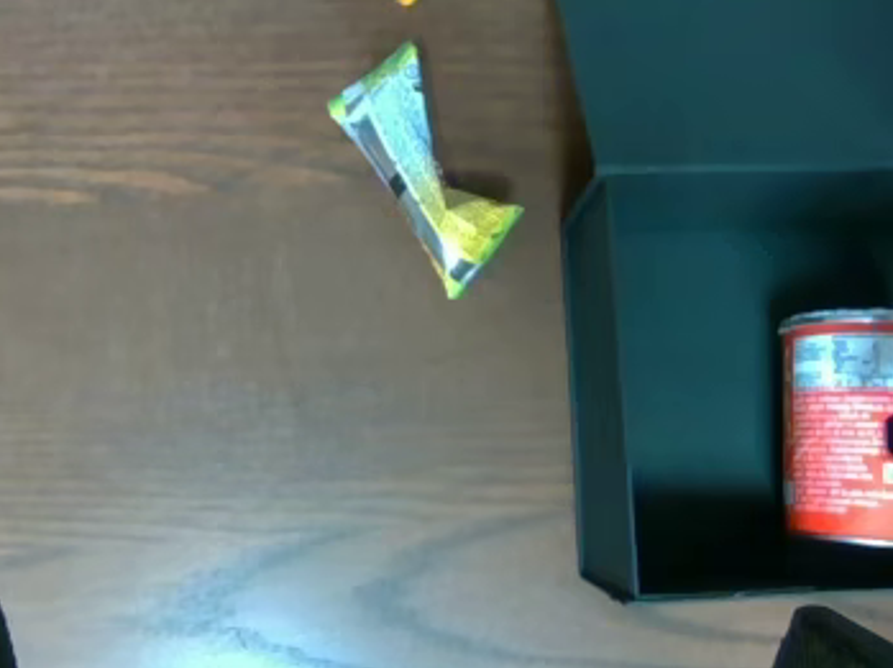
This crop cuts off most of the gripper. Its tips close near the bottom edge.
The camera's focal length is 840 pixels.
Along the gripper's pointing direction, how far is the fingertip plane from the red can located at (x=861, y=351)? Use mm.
~255 mm
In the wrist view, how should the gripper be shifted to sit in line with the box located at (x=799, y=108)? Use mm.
Right 184 mm, up 7 mm
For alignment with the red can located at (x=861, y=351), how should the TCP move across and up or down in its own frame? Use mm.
Right 207 mm, down 87 mm
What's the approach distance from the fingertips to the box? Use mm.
~310 mm
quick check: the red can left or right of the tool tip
Right
